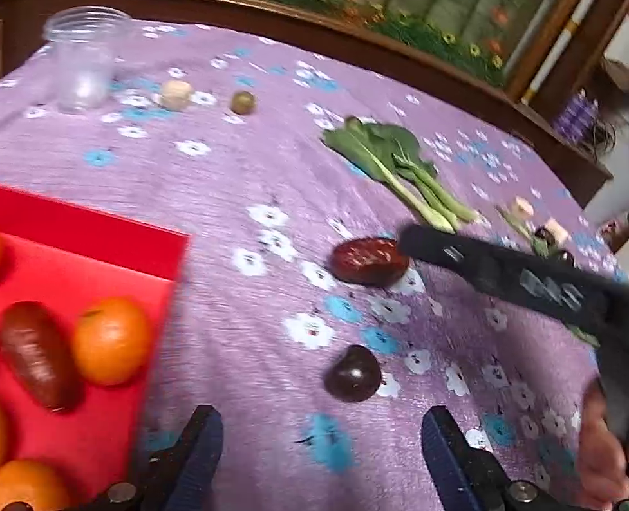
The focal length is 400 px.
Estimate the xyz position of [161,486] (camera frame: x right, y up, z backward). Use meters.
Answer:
(-0.033, -0.048, -0.070)

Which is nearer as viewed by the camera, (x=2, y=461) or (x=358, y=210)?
(x=2, y=461)

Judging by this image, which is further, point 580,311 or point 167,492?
point 580,311

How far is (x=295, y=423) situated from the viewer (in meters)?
0.166

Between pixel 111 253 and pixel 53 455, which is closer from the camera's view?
pixel 53 455

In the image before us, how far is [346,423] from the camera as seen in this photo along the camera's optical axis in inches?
6.83

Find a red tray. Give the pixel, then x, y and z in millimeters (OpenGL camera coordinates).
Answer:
(21, 210), at (-151, 29, -163)

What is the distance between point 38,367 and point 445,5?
1.510 meters

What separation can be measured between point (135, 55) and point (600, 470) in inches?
22.11

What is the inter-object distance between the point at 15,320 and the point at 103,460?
0.065m

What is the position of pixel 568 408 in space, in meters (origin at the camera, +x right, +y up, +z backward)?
(0.191, -0.108, -0.235)

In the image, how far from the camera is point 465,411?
7.93 inches

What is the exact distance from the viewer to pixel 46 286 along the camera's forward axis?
0.165m

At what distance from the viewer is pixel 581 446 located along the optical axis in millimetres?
134

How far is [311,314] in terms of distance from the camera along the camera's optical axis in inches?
8.53

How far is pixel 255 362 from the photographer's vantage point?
0.598 feet

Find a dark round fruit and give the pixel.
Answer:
(351,373)

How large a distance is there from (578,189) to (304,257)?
170.4cm

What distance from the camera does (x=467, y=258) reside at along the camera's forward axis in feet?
0.525
